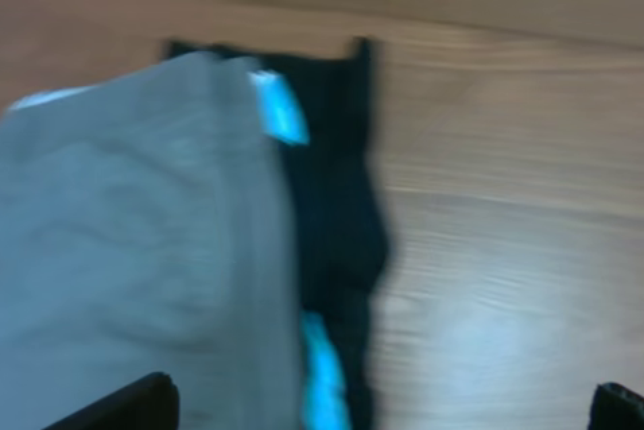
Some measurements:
To center the small tag at column 282, row 113 on the tool axis, the gripper moves 0.083 m to the left and 0.012 m up.
The black garment at column 338, row 216 is located 0.236 m from the end effector's fingertips.
Ignoring sideways offset, the small tag at column 282, row 113 is ahead of the fingertips along the approach axis by 0.284 m.
